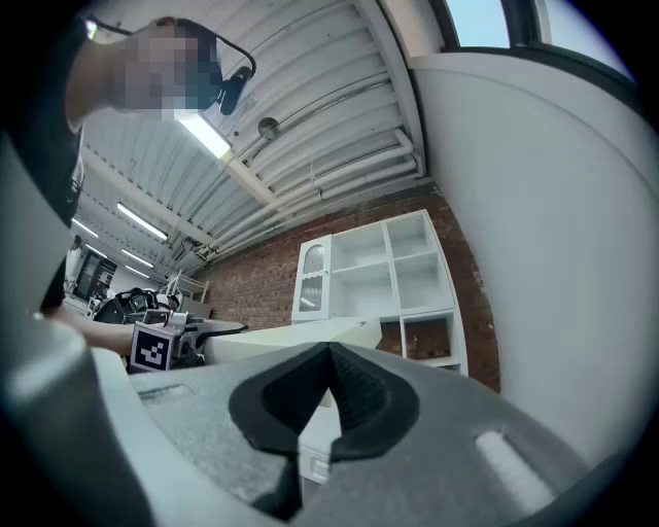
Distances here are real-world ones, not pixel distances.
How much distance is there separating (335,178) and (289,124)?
79.4 cm

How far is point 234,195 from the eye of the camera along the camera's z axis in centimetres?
208.5

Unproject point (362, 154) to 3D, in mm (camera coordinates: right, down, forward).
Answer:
(377, -1257, 1587)

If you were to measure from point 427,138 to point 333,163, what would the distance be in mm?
1074

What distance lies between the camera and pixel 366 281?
1244 mm

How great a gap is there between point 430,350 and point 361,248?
3.202 feet

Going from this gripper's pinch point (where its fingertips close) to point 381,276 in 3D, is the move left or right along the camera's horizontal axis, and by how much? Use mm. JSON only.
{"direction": "right", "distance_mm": 395}

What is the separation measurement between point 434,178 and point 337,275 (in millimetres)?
1522

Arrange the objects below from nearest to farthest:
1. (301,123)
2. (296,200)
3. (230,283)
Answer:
1. (301,123)
2. (296,200)
3. (230,283)

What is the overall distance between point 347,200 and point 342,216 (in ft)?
0.693

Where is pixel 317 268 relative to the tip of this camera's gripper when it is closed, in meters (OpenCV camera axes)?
(-0.094, -0.008, 1.099)

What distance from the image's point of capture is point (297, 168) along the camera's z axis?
1.751m

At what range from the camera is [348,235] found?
1.255 metres

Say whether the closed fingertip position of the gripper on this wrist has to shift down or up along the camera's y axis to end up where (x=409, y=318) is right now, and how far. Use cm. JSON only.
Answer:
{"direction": "down", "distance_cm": 25.2}

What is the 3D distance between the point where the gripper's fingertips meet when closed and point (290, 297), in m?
1.634

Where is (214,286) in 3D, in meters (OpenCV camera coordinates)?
(-2.368, 0.496, 2.734)

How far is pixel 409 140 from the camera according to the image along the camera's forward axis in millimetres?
1165

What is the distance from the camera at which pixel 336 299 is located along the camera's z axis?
3.647ft

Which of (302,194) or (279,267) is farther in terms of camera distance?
(279,267)

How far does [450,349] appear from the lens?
2.612ft

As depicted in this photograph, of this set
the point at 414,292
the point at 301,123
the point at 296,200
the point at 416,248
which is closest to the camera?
the point at 414,292

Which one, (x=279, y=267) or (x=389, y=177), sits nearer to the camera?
(x=389, y=177)

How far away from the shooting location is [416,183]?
1523 mm

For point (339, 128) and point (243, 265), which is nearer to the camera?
point (339, 128)

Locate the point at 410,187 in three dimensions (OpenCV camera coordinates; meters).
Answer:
(0.893, -0.838, 1.538)

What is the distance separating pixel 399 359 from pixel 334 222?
1848 mm

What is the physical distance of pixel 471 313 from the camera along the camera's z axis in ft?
2.713
